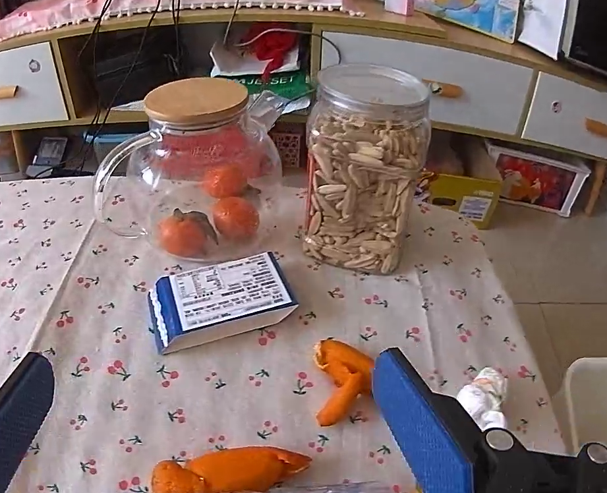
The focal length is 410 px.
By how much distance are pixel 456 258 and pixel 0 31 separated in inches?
40.72

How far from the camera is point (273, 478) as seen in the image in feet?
0.67

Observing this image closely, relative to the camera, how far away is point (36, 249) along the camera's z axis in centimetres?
32.3

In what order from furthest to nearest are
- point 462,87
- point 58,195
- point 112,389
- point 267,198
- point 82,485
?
1. point 462,87
2. point 58,195
3. point 267,198
4. point 112,389
5. point 82,485

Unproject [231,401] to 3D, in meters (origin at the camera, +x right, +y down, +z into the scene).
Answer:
(-0.044, 0.102, 0.253)

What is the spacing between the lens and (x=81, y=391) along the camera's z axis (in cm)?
23.9

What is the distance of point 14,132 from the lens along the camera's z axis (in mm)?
828

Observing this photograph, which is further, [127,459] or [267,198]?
[267,198]

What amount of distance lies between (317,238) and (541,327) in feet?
2.10

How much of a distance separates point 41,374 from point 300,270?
0.26 meters

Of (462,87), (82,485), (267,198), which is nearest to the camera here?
(82,485)

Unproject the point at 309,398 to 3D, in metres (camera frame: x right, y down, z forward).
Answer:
(0.007, 0.101, 0.259)

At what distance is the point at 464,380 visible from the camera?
0.28 meters

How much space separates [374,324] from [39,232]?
32.2 centimetres

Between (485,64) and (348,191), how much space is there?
648 millimetres

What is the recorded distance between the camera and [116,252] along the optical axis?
1.100 feet

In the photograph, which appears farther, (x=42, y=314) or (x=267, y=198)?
(x=267, y=198)

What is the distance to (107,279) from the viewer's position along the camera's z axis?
313mm

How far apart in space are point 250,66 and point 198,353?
2.248ft

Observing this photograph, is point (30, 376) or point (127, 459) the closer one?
point (30, 376)

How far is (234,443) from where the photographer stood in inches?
9.11

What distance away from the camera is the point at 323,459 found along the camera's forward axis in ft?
0.75

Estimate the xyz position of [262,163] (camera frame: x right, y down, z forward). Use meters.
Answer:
(-0.032, -0.067, 0.326)
